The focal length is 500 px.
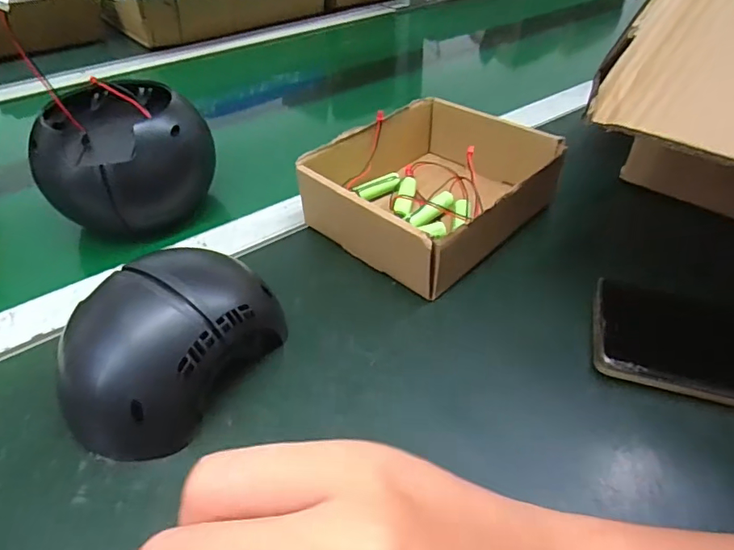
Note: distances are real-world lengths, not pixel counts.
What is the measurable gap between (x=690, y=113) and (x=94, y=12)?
2.735 feet

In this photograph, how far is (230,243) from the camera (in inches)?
15.31

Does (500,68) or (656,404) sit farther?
(500,68)

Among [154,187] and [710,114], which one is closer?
[710,114]

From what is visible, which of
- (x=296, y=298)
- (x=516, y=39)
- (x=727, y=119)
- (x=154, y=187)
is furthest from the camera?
(x=516, y=39)

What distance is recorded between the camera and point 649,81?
0.277 meters

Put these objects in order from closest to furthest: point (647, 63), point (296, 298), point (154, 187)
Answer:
point (647, 63) → point (296, 298) → point (154, 187)

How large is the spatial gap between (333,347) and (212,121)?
648mm

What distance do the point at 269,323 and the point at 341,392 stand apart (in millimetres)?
59

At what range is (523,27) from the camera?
3.598ft

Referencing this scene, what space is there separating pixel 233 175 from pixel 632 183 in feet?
2.218

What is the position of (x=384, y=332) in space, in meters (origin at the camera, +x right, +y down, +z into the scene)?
(0.011, 0.037, 0.321)

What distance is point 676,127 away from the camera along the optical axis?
0.850 feet

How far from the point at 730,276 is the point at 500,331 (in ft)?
0.699

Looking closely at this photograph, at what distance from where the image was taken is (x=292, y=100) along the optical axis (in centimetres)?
89.1

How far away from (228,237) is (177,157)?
0.070 metres

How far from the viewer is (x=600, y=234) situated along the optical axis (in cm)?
45.5

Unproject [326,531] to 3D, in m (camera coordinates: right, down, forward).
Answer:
(-0.008, 0.050, 0.098)

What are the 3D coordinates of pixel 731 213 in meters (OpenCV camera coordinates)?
(0.281, -0.048, 0.388)

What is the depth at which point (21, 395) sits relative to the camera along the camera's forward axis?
0.294 meters

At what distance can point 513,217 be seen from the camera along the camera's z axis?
37.2 cm

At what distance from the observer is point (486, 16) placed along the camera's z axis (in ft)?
2.991
